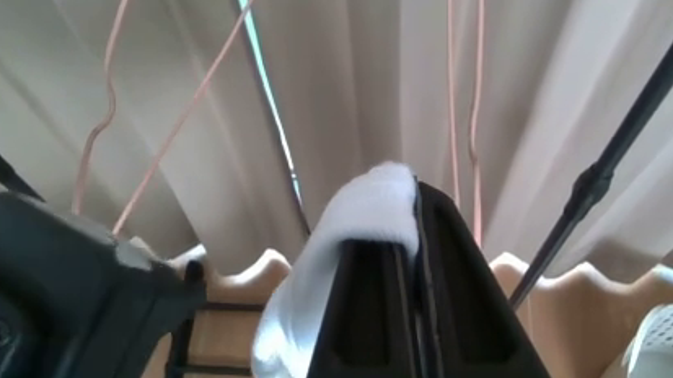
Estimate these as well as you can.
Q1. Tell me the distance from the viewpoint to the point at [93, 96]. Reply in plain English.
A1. 35.1 in.

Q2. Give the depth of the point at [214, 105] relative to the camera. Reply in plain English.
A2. Approximately 36.7 in.

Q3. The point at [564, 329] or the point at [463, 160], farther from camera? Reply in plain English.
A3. I'd go with the point at [564, 329].

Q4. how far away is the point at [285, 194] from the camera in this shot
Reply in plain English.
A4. Estimated at 42.3 in.

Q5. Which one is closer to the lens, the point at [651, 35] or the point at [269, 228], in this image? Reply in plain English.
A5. The point at [651, 35].

